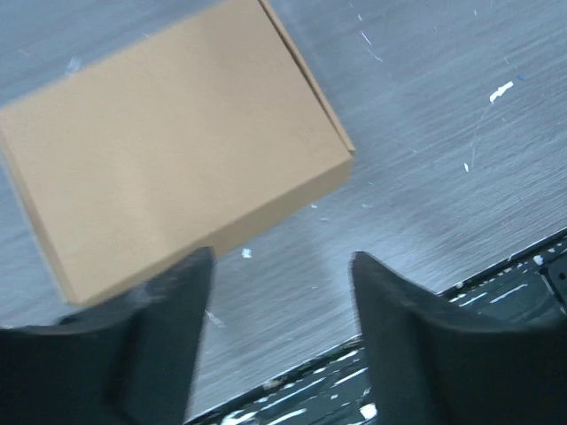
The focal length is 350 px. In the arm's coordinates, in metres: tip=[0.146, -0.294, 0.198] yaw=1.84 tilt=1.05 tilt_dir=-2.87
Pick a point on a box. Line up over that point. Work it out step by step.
Box: at (191, 139)
Going straight down, the gripper lands at: (278, 263)
Offset right in the image ≈ -0.072 m
Offset up in the image ≈ 0.099 m
Image right, in the arm's axes = (cos(yaw), sin(yaw)) = (cos(1.84), sin(1.84)) = (-0.266, 0.964)
Image up, in the arm's axes = (-sin(yaw), cos(yaw)) = (-0.964, -0.266)
Move = offset right × image right + offset up × image up = -0.072 × (-0.266, 0.964) + 0.099 × (-0.964, -0.266) = (-0.076, -0.096) m
Target = tip + move = (0.146, -0.294) + (-0.076, -0.096) = (0.070, -0.390) m
Length of the move = √((-0.076)² + (-0.096)²) = 0.122 m
Already lined up (within 0.02 m)? 0.122 ≥ 0.02, so no
